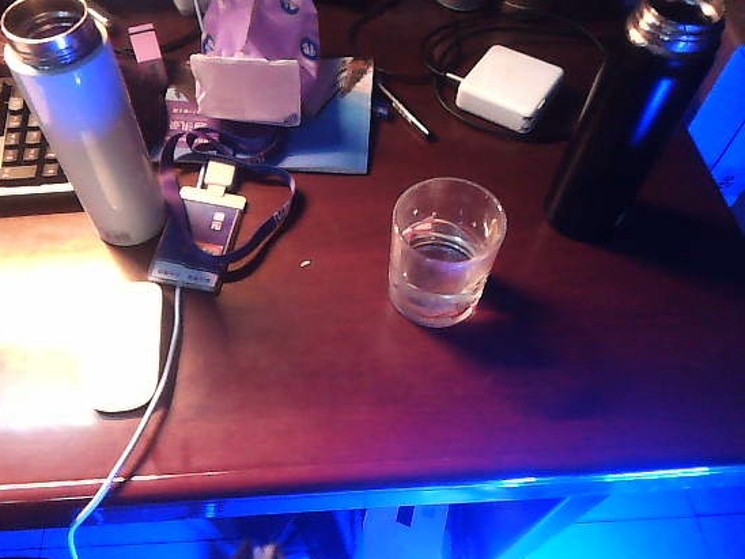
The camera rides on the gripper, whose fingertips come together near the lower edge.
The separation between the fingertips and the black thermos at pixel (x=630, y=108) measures 43 cm.
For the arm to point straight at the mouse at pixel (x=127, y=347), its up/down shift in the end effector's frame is 18 cm down.
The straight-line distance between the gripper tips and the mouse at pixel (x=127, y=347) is 41 cm.
